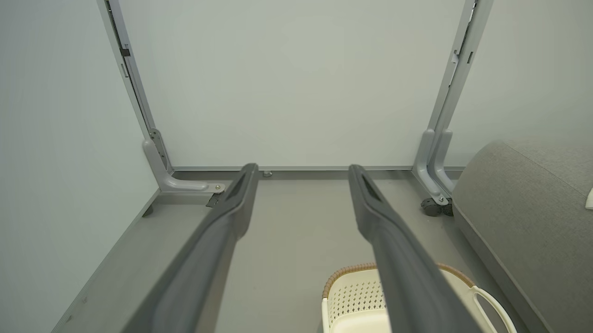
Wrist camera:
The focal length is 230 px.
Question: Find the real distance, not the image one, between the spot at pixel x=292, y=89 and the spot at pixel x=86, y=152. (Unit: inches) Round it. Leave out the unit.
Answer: 23

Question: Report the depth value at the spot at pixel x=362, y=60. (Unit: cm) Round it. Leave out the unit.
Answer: 71

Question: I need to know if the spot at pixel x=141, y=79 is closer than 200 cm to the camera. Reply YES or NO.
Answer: YES

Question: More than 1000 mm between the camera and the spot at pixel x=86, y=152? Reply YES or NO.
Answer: NO

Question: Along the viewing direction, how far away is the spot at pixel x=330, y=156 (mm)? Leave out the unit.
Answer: 897

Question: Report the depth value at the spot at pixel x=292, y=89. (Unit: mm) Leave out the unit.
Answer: 752

